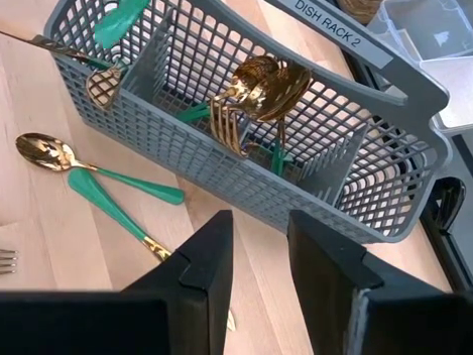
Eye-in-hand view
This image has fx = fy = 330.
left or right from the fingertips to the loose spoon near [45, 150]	left
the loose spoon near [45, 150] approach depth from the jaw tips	22 cm
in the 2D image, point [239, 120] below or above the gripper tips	above
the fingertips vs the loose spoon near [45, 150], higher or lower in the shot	lower
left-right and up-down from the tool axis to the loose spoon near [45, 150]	20 cm to the left / 4 cm down
